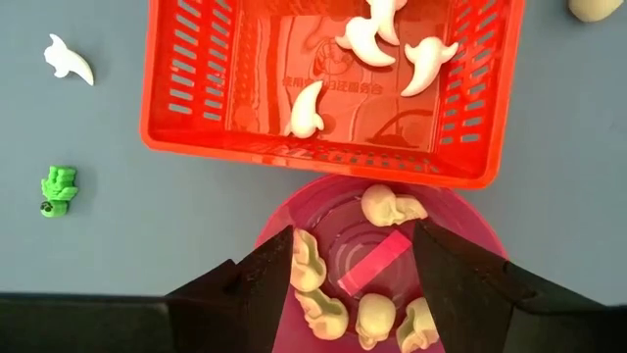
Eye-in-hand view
In this photo, does the white ghost seen at x=68, y=59 lie less than 4 inches from the point the shot was taken from? Return a boolean.
False
Now find how far the pink bowl seen at x=460, y=212 is from the white ghost seen at x=68, y=59. Roughly is fine. Answer in a sentence.
The pink bowl seen at x=460, y=212 lies at a distance from the white ghost seen at x=68, y=59 of about 10 inches.
From where the camera sits, does pixel x=502, y=324 lie nearer than pixel x=612, y=290? Return a boolean.
True
What distance is the red tray seen at x=196, y=88 from the camera at? Roughly is fine. Answer in a sentence.
Seen from the camera, the red tray seen at x=196, y=88 lies at a depth of 7 inches.
Can you tell how far the pink bowl seen at x=460, y=212 is from the camera? Roughly is fine. Answer in a sentence.
Relative to the camera, the pink bowl seen at x=460, y=212 sits at a depth of 6 inches.
How far away does pixel x=375, y=310 sit from the point where this was shot? Roughly is fine. Tell me briefly.
The depth of pixel x=375, y=310 is 7 inches.
